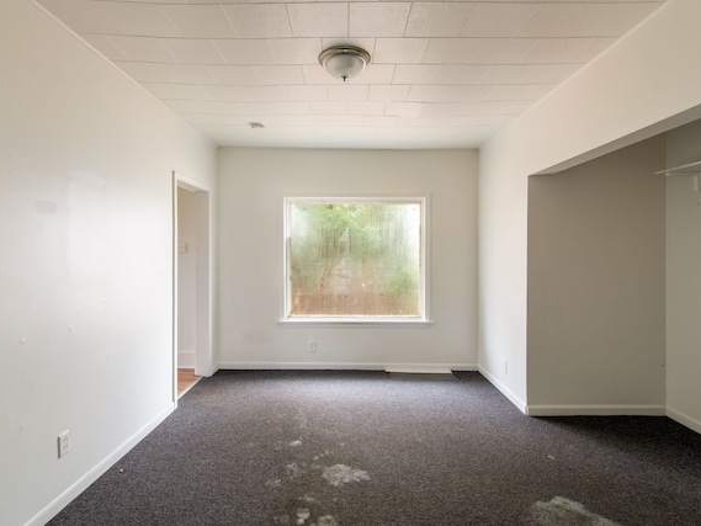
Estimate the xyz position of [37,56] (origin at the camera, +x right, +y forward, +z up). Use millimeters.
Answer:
(-1503, 1685, 993)

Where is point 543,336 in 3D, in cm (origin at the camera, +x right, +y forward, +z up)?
(162, 305, -62)

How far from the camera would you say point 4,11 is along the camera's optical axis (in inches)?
59.4

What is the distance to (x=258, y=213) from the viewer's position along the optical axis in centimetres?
409

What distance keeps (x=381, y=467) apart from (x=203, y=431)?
4.51 ft

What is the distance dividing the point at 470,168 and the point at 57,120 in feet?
12.2

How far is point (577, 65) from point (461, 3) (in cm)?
108

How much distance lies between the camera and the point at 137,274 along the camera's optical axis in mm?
2500

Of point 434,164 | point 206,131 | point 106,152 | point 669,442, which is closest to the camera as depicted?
point 106,152

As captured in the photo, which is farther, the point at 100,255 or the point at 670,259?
the point at 670,259

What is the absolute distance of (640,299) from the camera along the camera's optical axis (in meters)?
3.06

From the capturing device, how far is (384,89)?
256cm

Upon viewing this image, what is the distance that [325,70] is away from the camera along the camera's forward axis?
2.28m

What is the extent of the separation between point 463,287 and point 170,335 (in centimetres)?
307

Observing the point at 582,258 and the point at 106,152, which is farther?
the point at 582,258

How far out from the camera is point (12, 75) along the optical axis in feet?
5.09

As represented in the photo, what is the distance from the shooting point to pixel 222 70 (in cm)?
228

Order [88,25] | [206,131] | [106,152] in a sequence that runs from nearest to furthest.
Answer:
[88,25], [106,152], [206,131]

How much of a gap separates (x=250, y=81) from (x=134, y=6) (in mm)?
834

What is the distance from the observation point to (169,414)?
2953 millimetres

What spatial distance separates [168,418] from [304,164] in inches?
113

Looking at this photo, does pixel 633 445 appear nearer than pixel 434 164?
Yes

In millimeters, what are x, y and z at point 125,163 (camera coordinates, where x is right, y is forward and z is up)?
(-1526, 2386, 674)
